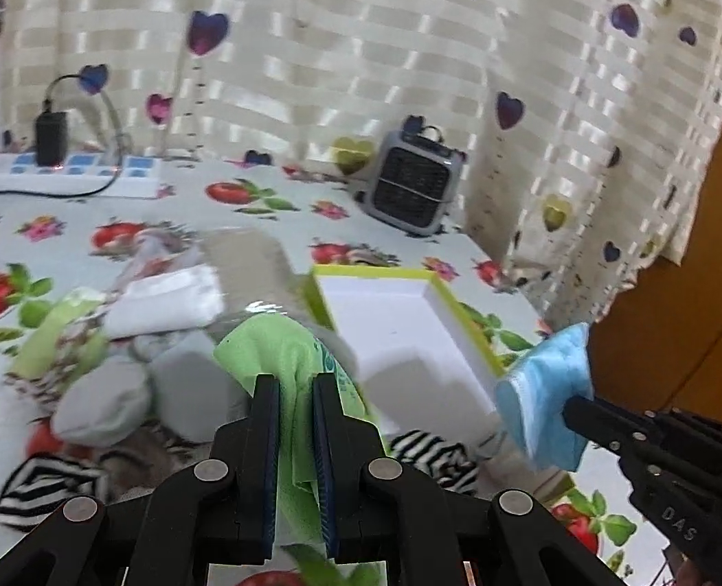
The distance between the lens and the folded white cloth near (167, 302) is 0.248 m.
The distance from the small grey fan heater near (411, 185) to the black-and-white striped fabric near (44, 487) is 0.545 m.
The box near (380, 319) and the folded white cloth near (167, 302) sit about 0.231 m from each other.
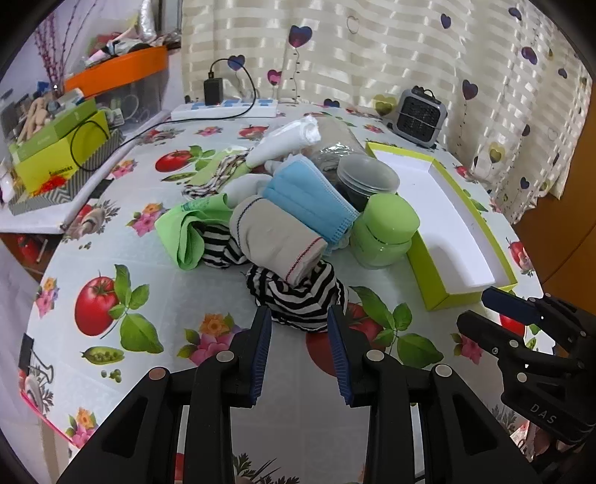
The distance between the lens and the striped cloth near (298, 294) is 0.169 m.
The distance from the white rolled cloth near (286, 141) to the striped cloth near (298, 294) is 0.163 m.
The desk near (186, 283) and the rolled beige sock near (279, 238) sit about 0.101 m from each other.
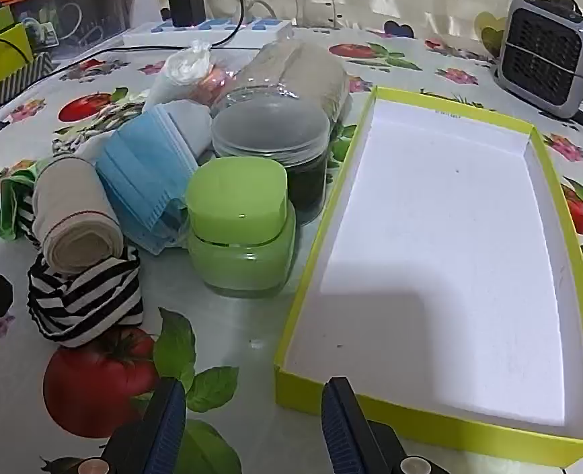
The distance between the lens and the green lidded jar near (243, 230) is 0.186 m.
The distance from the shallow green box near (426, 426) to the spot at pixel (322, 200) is 0.158 m.
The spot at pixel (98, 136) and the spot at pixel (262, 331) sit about 0.194 m from each other.
